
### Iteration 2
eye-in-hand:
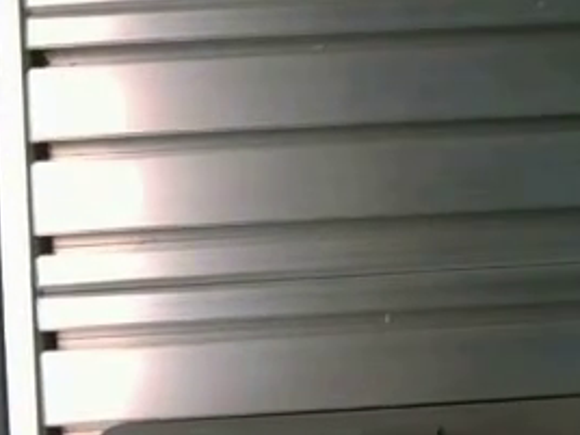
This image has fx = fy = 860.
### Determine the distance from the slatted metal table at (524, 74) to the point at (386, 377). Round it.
approx 14 centimeters

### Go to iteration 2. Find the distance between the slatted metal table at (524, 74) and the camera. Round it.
About 37 centimeters from the camera.


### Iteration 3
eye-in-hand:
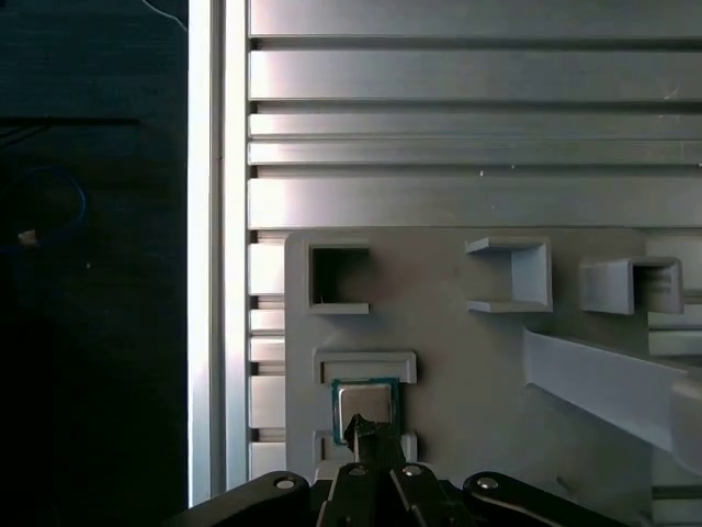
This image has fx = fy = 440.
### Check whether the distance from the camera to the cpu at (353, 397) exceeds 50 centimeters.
no

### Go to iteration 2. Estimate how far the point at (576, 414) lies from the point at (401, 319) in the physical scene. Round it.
Somewhere around 8 centimeters.


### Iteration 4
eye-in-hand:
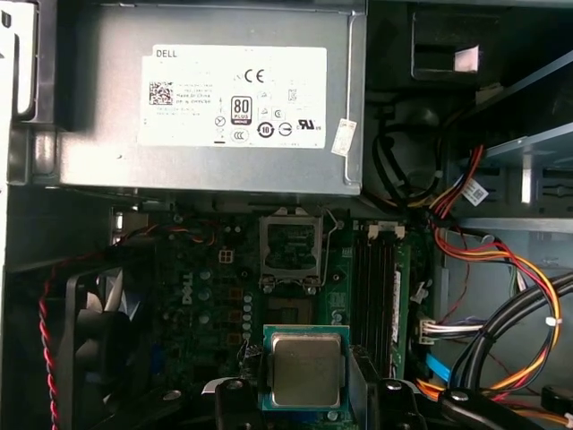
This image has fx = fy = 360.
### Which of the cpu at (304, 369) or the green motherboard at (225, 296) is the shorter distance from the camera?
Pretty sure it's the cpu.


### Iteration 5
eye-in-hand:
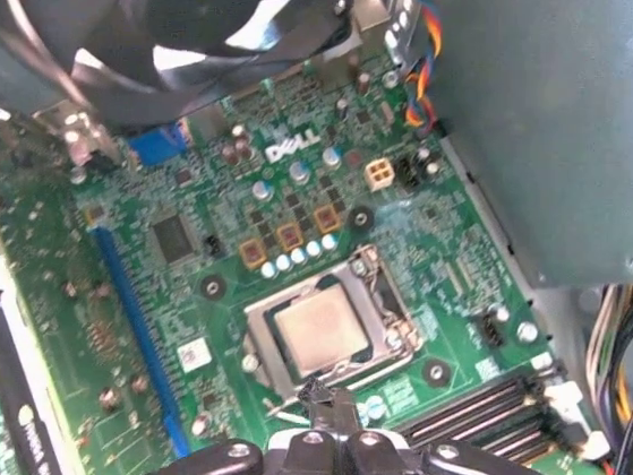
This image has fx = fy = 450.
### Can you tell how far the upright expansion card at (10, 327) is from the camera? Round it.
The upright expansion card at (10, 327) sits about 14 centimeters away.

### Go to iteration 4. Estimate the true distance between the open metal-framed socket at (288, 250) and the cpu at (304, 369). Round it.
15 centimeters or so.

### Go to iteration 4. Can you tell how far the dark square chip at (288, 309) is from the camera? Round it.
The depth is 29 centimeters.

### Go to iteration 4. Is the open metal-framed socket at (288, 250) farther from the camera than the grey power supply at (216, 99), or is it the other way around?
The open metal-framed socket is farther.

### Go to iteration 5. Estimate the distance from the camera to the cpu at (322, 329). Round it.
Its depth is about 20 centimeters.

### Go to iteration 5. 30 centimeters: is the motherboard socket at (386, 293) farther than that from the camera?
no

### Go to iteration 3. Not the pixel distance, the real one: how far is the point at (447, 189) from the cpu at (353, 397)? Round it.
Close to 14 centimeters.

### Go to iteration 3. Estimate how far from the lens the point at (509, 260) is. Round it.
Close to 26 centimeters.

